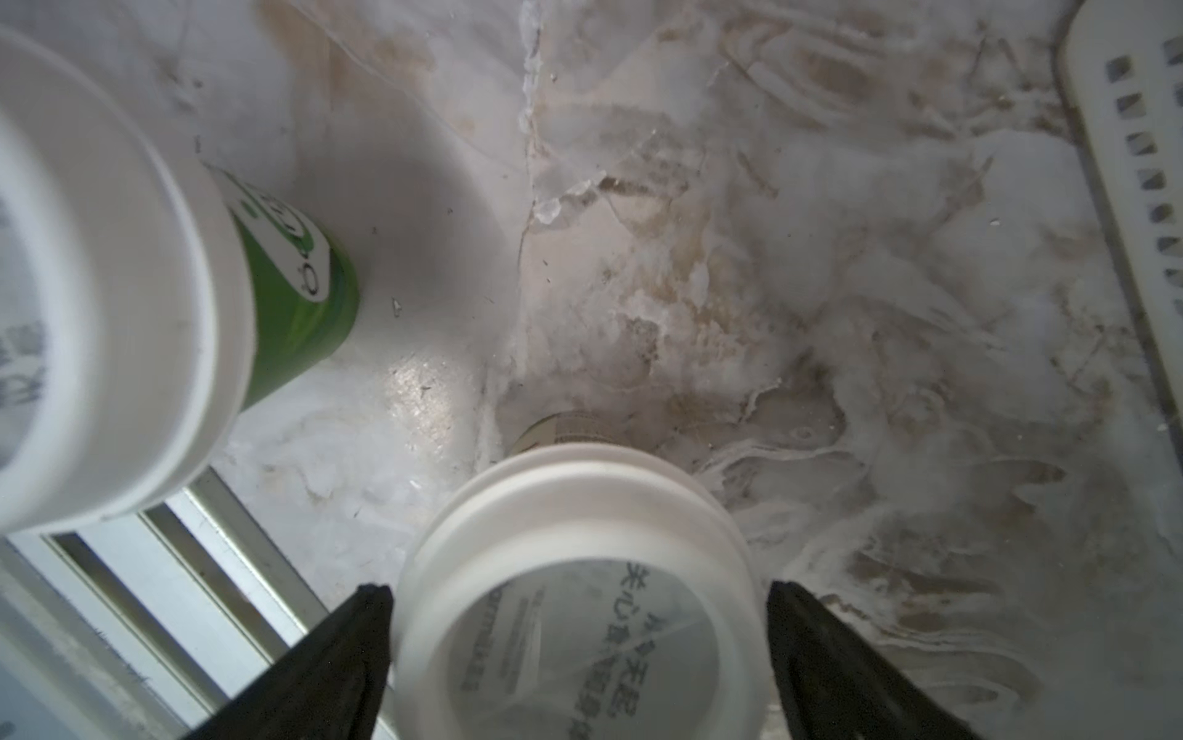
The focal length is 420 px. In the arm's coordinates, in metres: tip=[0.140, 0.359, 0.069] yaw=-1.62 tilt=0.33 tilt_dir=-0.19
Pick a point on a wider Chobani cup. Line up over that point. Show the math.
Wider Chobani cup: pixel (178, 291)
Where the gripper would land: (585, 606)
Offset right in the picture: about -0.058 m
Offset up in the picture: about 0.064 m
Picture right, in the arm's axes = (cos(yaw), sin(yaw)) = (cos(-1.62), sin(-1.62)) = (-0.049, -0.999)
Picture up, in the arm's axes = (-sin(yaw), cos(yaw)) = (0.999, -0.049)
Move = offset right * picture right + offset up * picture up = -0.058 * (-0.049, -0.999) + 0.064 * (0.999, -0.049) = (0.067, 0.055) m
New position = tip + move = (0.140, 0.359) + (0.067, 0.055) = (0.207, 0.414) m
Length of the move = sqrt(0.067^2 + 0.055^2) = 0.087 m
Lined up before the move (within 0.02 m)? 0.087 >= 0.02, so no
